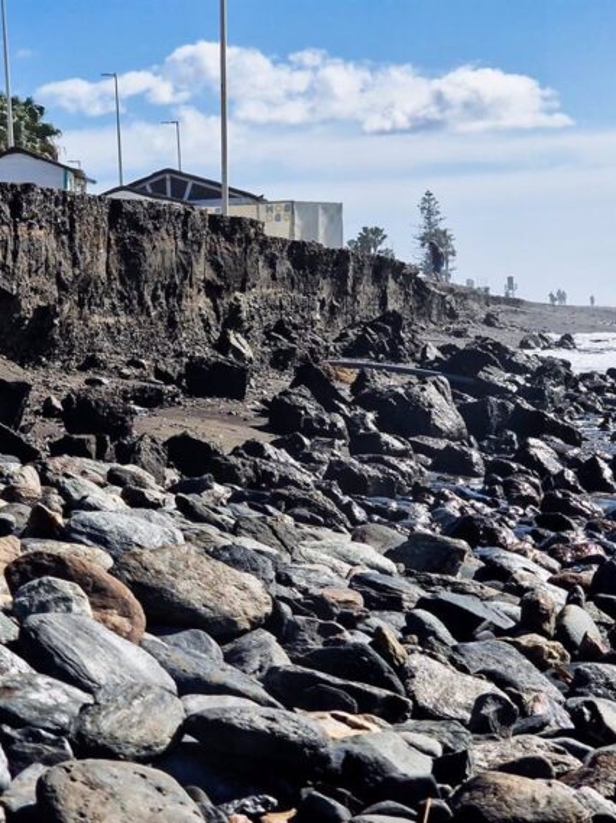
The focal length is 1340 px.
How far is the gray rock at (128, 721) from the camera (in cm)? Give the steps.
Edge pixels: (73, 721), (183, 721)
True size ≈ 28.0 cm
Size in pixels = 183 − 73 = 110 px
Depth = focal length × true size ÷ size in pixels = 1340 × 28.0 ÷ 110 = 341.1 cm
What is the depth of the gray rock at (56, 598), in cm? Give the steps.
Edge pixels: (11, 603), (88, 599)
True size ≈ 25.0 cm
Size in pixels = √((88 − 11)² + (603 − 599)²) = 77 px
Depth = focal length × true size ÷ size in pixels = 1340 × 25.0 ÷ 77 = 435.1 cm
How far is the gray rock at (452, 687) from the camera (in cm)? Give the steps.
Edge pixels: (408, 656), (500, 693)
True size ≈ 33.8 cm
Size in pixels = √((500 − 408)² + (693 − 656)²) = 99 px
Depth = focal length × true size ÷ size in pixels = 1340 × 33.8 ÷ 99 = 457.5 cm
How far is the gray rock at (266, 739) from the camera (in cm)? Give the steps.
Edge pixels: (183, 724), (330, 748)
True size ≈ 39.0 cm
Size in pixels = √((330 − 183)² + (748 − 724)²) = 149 px
Depth = focal length × true size ÷ size in pixels = 1340 × 39.0 ÷ 149 = 350.7 cm
